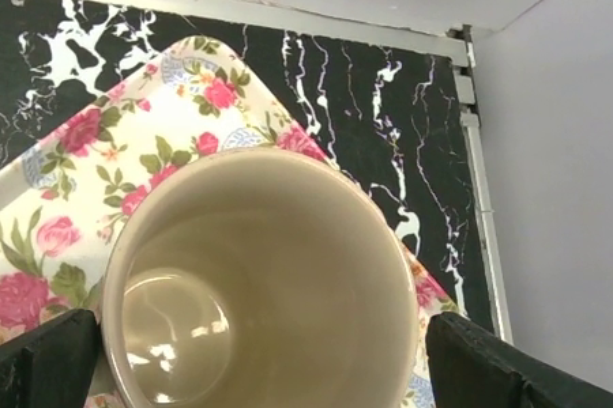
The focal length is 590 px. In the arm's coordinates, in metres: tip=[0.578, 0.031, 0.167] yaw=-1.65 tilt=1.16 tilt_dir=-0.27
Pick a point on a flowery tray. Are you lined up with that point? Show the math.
Flowery tray: at (6, 261)
Spot straight below the gripper: (139, 361)
Offset right in the picture ≈ -0.062 m
Offset up in the picture ≈ 0.042 m
Picture right, in the arm's axes = (cos(yaw), sin(yaw)) = (cos(-1.65), sin(-1.65)) = (-0.079, -0.997)
Picture up, in the arm's axes = (-sin(yaw), cos(yaw)) = (0.997, -0.079)
Move = offset right * picture right + offset up * picture up = -0.062 * (-0.079, -0.997) + 0.042 * (0.997, -0.079) = (0.047, 0.058) m
Target = tip + move = (0.578, 0.031) + (0.047, 0.058) = (0.625, 0.089) m
Distance to move = sqrt(0.047^2 + 0.058^2) = 0.075 m
Lined up (within 0.02 m)? 0.075 >= 0.02, so no
